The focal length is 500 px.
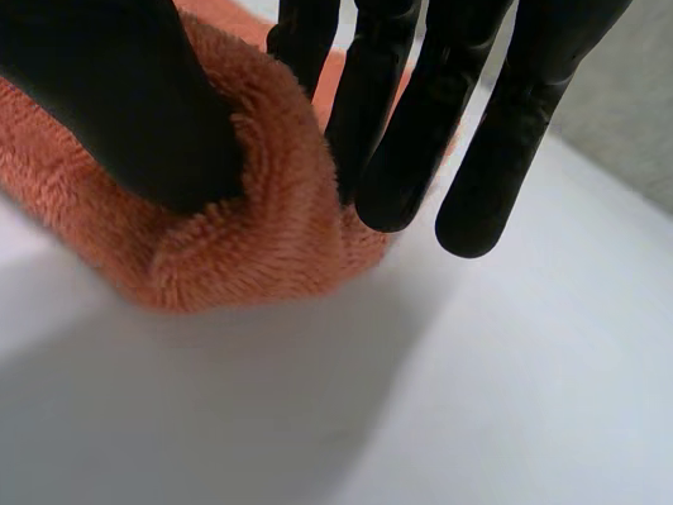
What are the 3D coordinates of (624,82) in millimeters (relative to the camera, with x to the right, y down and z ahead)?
(304, -180, 533)

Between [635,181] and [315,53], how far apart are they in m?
0.533

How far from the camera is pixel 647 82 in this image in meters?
0.524

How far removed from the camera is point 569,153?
54.6 cm

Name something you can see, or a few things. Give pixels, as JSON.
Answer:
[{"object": "cloth", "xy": [256, 234]}]

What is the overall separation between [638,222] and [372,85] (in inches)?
16.57

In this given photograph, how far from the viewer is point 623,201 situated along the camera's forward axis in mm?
495

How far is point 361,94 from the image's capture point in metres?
0.136

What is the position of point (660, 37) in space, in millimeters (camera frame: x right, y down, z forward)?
(325, -216, 506)

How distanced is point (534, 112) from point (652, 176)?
0.527 metres

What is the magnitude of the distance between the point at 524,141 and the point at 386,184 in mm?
33

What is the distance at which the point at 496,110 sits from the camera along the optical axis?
11.8 centimetres

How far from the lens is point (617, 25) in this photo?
519 mm

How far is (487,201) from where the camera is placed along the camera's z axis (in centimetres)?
11.7

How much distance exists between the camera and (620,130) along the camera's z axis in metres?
0.549
